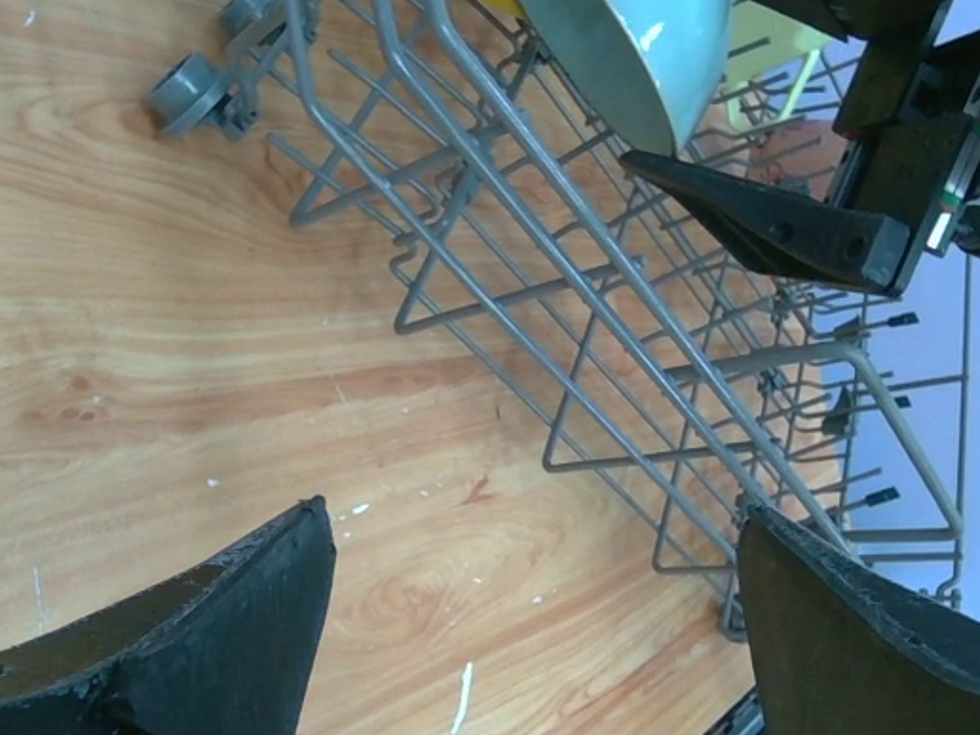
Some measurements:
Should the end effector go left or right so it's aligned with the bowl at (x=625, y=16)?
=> The answer is right.
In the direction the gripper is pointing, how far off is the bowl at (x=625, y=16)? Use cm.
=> The bowl at (x=625, y=16) is 18.5 centimetres ahead.
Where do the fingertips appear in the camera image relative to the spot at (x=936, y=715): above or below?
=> In the camera image, the fingertips are above the spot at (x=936, y=715).
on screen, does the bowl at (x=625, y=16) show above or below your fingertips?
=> The bowl at (x=625, y=16) appears above the fingertips in the frame.
